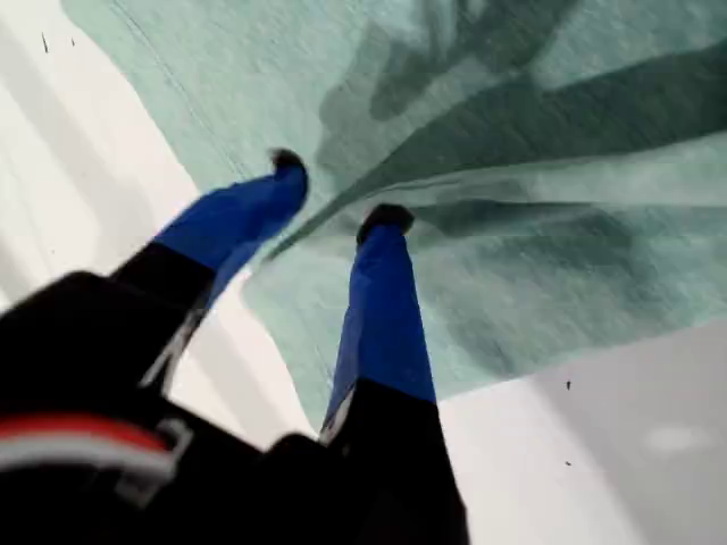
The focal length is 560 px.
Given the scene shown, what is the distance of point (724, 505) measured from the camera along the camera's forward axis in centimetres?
16.0

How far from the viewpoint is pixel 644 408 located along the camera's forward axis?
0.548ft

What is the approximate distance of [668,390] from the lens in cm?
16.0

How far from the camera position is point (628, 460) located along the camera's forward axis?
0.172m

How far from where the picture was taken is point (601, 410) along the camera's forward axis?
174 mm

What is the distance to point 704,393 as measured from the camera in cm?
15.5

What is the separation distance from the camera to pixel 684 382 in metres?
0.157

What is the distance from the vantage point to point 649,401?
0.165m

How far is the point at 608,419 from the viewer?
173 millimetres
